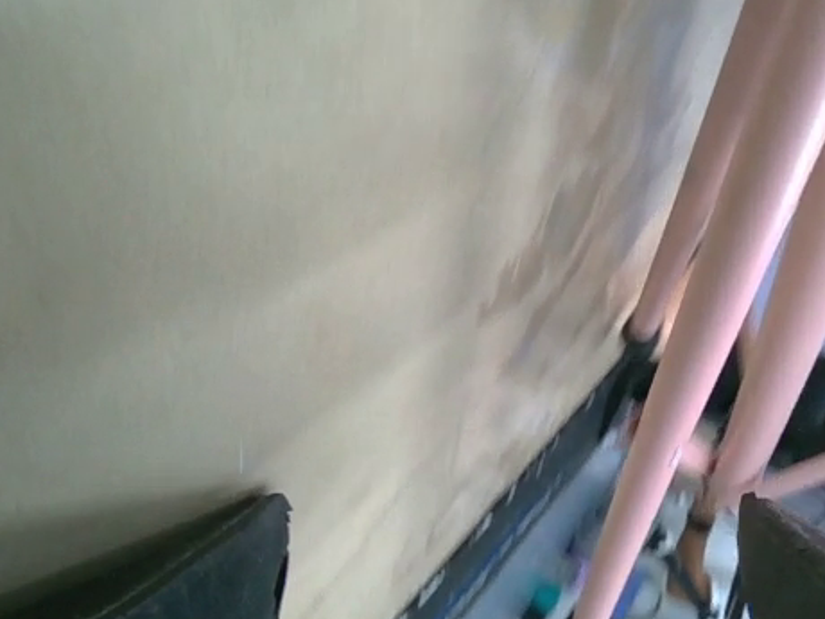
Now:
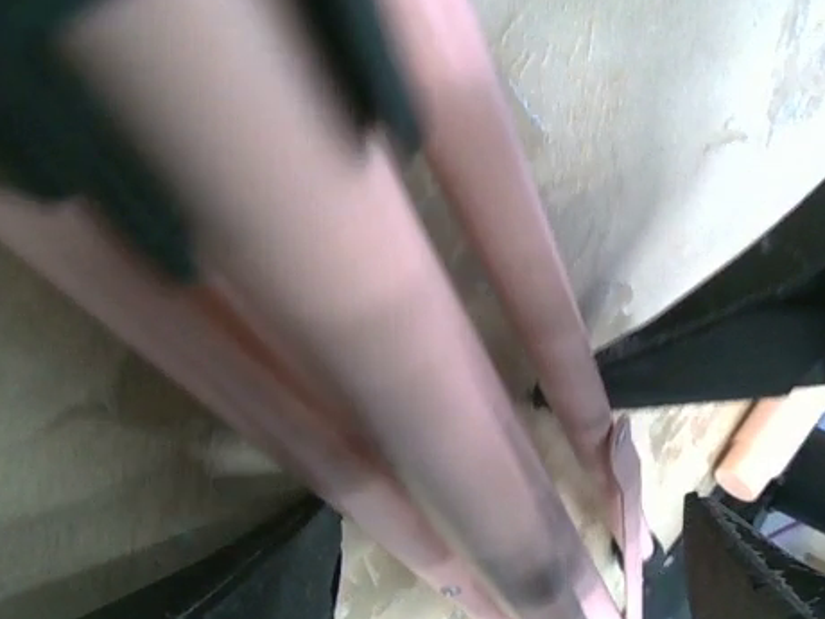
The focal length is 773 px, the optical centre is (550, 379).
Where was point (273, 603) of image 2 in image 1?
on the gripper
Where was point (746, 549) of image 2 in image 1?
on the gripper
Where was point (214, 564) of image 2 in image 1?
on the gripper
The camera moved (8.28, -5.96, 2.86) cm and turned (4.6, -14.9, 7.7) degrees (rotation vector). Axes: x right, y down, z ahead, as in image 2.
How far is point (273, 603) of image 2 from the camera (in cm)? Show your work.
Same point in image 1: it moves with the camera, so can't triangulate
Estimated depth ≈ 10.8 cm
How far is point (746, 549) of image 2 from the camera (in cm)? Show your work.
Same point in image 1: it moves with the camera, so can't triangulate
Estimated depth ≈ 10.8 cm
